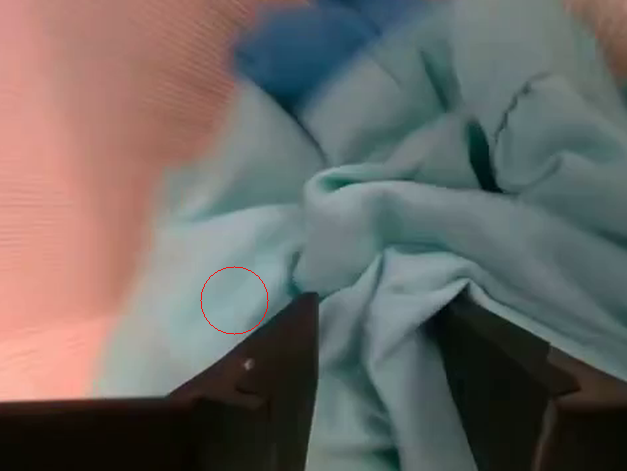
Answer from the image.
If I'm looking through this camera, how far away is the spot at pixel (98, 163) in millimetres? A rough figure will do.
~211 mm
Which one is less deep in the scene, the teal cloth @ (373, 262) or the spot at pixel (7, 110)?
the teal cloth @ (373, 262)
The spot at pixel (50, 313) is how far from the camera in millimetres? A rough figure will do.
~226 mm
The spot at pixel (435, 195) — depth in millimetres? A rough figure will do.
~107 mm
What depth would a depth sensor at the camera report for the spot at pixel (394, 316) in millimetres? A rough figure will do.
~102 mm
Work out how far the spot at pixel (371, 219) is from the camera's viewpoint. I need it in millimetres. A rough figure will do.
~111 mm
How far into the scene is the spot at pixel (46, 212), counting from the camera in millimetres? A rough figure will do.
~205 mm
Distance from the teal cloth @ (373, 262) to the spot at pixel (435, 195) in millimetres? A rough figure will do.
~24 mm
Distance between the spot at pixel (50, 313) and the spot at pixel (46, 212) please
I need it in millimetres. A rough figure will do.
~55 mm
